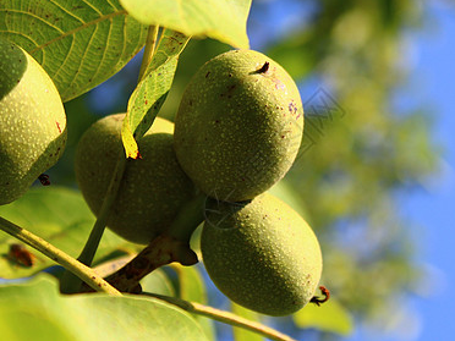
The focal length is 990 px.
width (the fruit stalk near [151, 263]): 0.8 cm
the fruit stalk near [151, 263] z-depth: 31.6 cm
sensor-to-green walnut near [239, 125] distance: 30.1 cm
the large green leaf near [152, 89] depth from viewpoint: 29.0 cm
